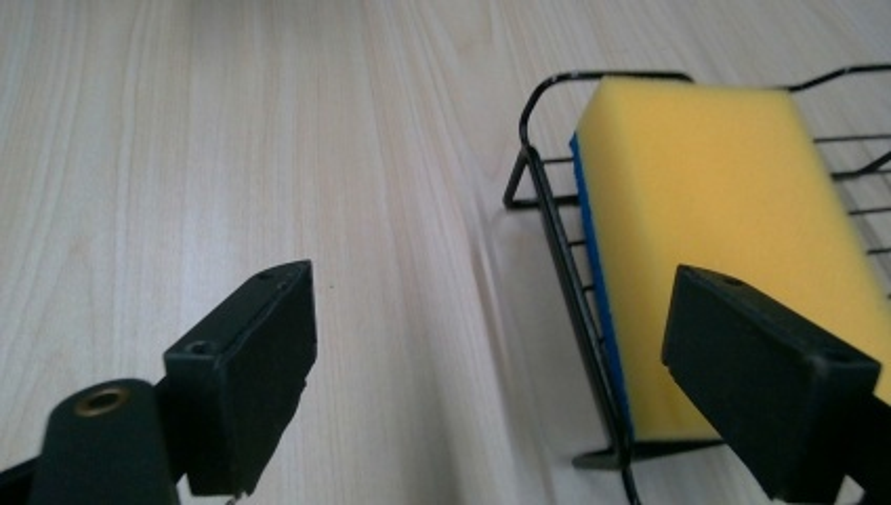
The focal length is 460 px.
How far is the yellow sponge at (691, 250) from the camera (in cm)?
14.1
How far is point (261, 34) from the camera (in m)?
0.232
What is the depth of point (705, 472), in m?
0.164
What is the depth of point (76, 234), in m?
0.174
